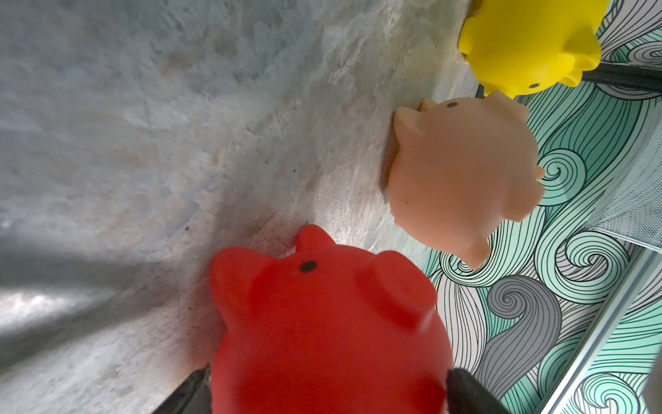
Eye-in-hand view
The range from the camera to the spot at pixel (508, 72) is 10 in.
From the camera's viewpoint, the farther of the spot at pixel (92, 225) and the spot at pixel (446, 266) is the spot at pixel (446, 266).
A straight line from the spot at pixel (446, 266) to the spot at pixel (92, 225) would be 34 in long.
